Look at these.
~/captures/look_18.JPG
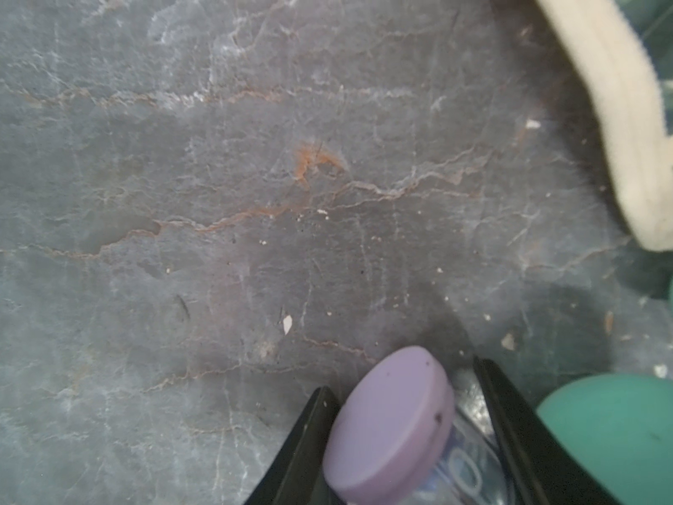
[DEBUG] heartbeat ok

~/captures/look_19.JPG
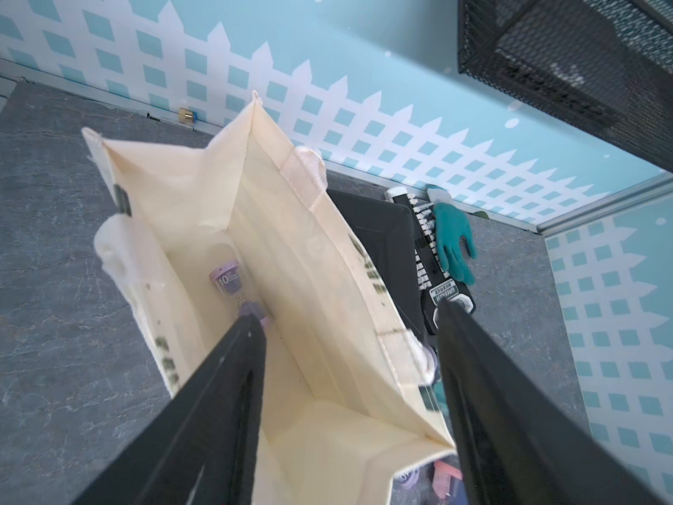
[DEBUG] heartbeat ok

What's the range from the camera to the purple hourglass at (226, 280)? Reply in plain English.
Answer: About 35.8 centimeters from the camera.
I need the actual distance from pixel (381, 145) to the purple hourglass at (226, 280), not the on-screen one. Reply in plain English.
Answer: 33.8 centimeters
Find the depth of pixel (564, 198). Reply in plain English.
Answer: Estimated at 67.7 centimeters.
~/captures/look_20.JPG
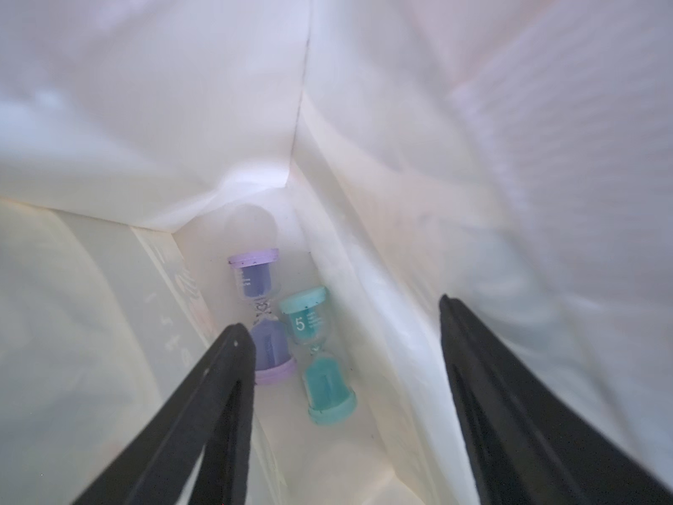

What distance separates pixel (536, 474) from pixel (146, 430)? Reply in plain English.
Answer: 7.3 centimeters
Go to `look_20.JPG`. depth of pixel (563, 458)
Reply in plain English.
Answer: About 5.0 centimeters.
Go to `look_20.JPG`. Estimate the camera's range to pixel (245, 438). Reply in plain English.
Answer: Looks like 8.0 centimeters.
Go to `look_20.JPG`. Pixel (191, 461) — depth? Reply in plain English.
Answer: It's roughly 5.9 centimeters from the lens.
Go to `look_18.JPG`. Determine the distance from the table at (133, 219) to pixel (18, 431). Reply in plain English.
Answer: That's roughly 7.2 centimeters.
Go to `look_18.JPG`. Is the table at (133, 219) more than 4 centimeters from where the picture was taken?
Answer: Yep.
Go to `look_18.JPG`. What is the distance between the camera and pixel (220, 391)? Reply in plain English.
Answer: The depth is 9.2 centimeters.
